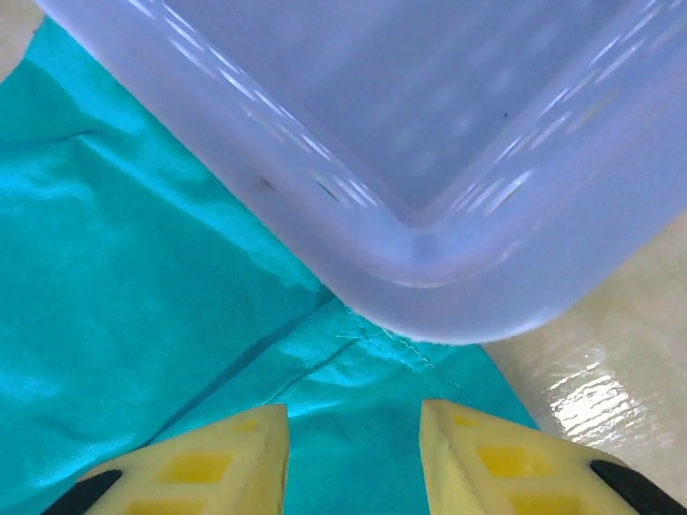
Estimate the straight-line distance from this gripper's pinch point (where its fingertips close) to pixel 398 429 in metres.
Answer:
0.045

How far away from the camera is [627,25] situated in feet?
0.367

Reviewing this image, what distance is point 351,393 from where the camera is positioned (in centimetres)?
13.4

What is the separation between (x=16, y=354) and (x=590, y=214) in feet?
0.651

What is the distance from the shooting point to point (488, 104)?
0.120m

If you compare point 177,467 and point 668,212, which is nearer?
point 177,467

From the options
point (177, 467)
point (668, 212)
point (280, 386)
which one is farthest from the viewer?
point (280, 386)

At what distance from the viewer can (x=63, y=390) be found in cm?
15.1

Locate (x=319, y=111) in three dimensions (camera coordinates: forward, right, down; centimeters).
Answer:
(12.9, -0.8, -4.5)

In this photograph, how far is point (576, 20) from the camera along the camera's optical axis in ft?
0.374

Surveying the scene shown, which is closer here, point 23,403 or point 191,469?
point 191,469

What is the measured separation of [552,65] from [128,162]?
0.135 m

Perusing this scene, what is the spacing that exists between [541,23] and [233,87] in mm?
91

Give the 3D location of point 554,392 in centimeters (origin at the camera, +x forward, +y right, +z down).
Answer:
(12.5, 6.3, 4.0)

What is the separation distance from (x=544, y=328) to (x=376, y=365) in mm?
52

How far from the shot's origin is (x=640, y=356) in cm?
12.0

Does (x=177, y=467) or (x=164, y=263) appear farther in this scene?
(x=164, y=263)

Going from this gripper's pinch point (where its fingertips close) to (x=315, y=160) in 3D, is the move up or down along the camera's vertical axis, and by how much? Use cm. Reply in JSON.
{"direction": "up", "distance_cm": 6.6}

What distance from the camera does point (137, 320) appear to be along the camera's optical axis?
0.473 feet

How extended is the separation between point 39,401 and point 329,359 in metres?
0.112

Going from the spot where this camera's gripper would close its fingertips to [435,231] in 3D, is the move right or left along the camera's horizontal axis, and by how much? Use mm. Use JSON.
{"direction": "right", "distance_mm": 24}

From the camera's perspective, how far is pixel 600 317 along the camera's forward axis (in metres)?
0.121

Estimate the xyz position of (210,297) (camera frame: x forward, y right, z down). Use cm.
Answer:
(13.9, -4.5, 1.3)

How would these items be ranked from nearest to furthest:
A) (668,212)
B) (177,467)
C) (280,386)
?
(177,467)
(668,212)
(280,386)

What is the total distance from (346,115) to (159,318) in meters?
0.092

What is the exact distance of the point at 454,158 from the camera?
0.123 meters

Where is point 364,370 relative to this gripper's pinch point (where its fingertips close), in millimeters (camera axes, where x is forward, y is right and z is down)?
(39, 4, -1)
